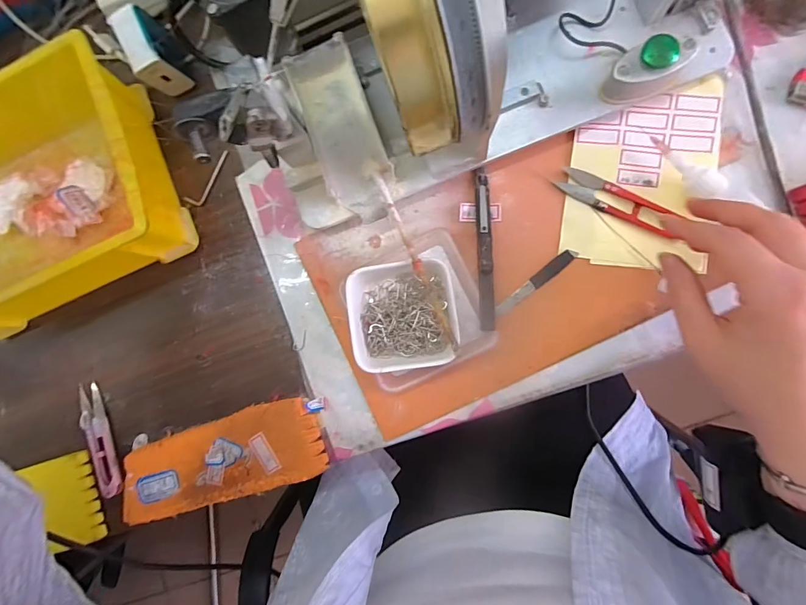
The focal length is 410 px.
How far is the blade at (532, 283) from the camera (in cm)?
32.6
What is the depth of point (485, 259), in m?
0.322
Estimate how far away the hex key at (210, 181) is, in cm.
37.8
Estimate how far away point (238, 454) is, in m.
0.346
